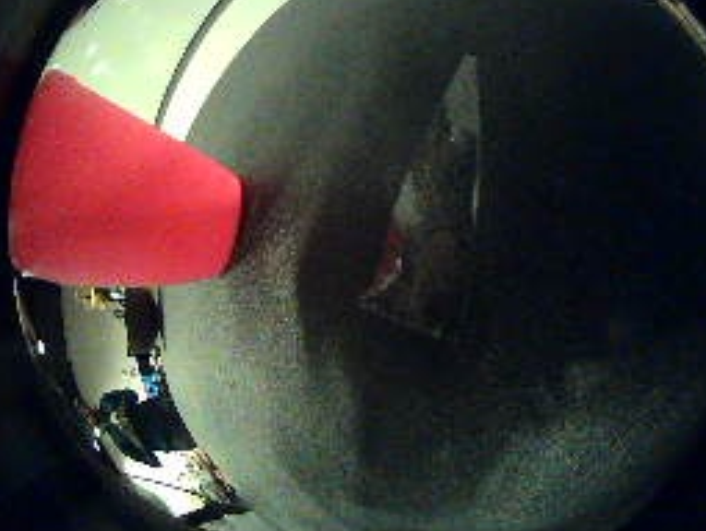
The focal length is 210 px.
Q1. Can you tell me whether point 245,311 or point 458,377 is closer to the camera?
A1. point 458,377

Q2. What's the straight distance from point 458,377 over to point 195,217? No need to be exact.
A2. around 92mm

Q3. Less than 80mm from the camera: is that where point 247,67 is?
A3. no

